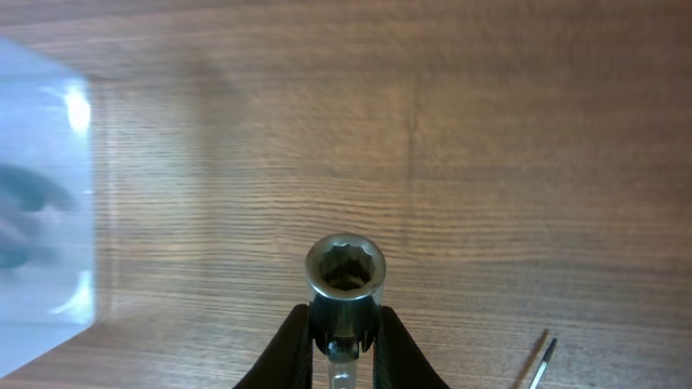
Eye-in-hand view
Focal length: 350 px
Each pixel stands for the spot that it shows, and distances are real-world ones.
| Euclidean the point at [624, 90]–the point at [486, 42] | 0.076m. |
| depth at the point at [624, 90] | 0.182m. |
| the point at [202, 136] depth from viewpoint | 0.211m. |
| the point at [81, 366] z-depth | 0.223m. |
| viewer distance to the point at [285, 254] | 0.205m. |
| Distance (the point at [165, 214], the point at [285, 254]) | 0.079m. |
